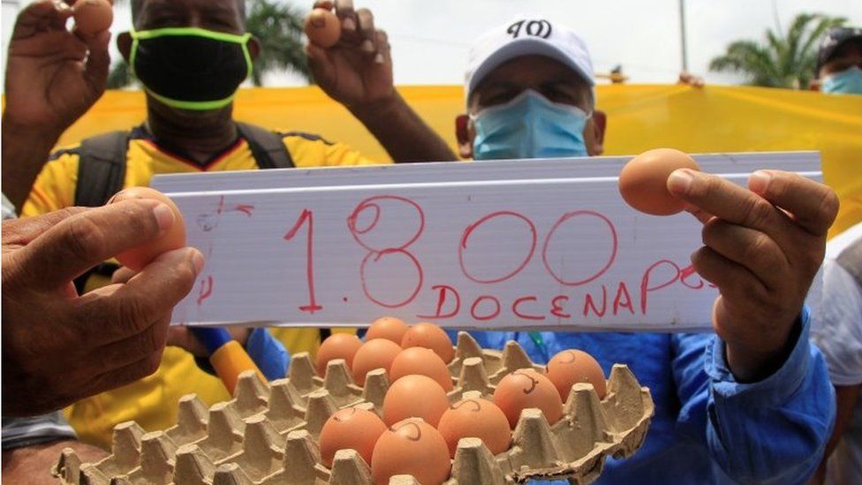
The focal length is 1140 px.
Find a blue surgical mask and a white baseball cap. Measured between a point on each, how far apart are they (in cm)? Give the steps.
Blue surgical mask: at (529, 129), depth ≈ 137.8 cm
White baseball cap: at (527, 45), depth ≈ 139.5 cm
Gap in the image plane ≈ 10.5 cm
Depth gap = 139.5 − 137.8 = 1.7 cm
Distance = √(gap in the image plane² + depth gap²) = √(10.5² + 1.7²) = 10.6 cm
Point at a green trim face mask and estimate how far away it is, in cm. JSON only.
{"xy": [191, 65], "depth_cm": 160.5}
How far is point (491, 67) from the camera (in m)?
1.414
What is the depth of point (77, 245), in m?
0.794
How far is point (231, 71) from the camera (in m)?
1.639
